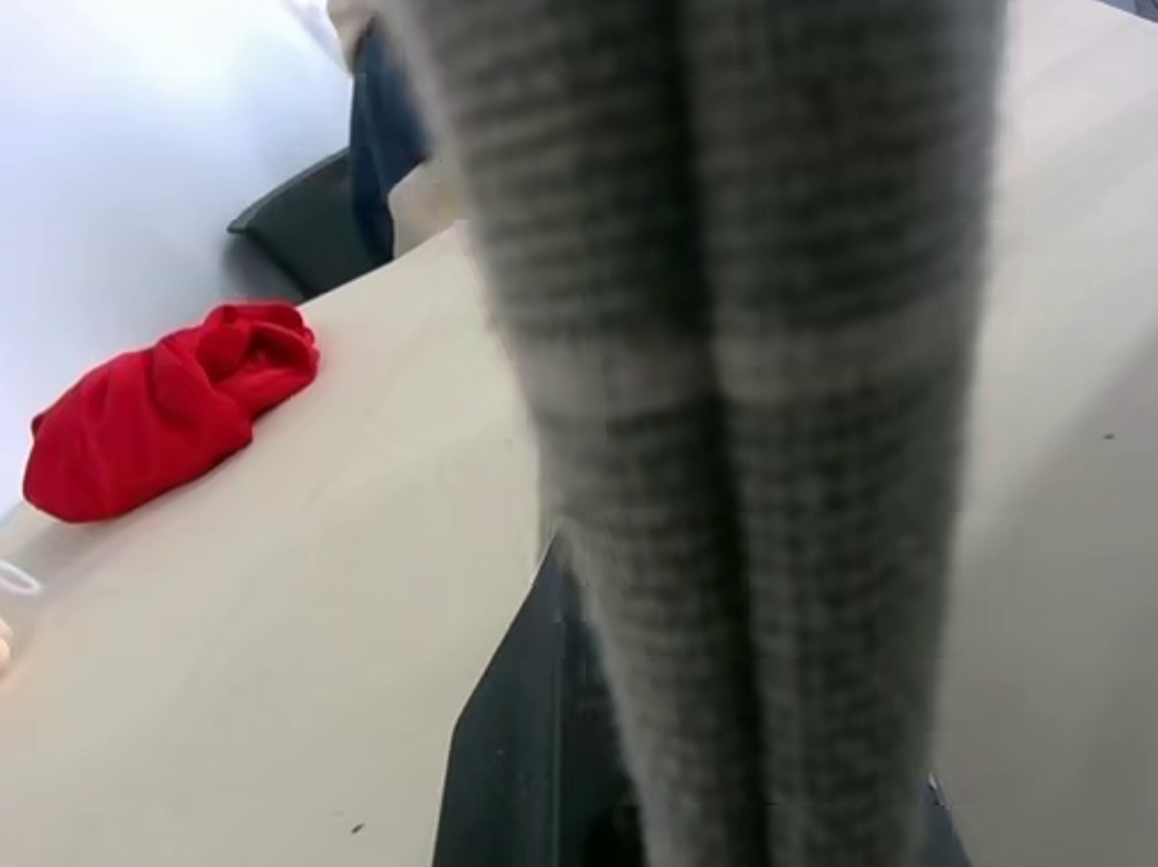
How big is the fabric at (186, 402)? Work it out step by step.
Physical size ≈ 17.8 cm
Edges: (23, 481), (312, 342)
Size in pixels = √((312 - 23)² + (481 - 342)²) = 321 px
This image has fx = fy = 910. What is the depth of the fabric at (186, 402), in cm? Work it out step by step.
Depth = focal length · physical size / size in pixels = 910 · 17.8 / 321 = 50.5 cm
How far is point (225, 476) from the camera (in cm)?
48.2
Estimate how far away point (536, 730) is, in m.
0.06
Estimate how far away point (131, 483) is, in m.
0.49
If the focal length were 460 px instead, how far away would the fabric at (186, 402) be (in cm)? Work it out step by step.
Depth = focal length · physical size / size in pixels = 460 · 17.8 / 321 = 25.5 cm
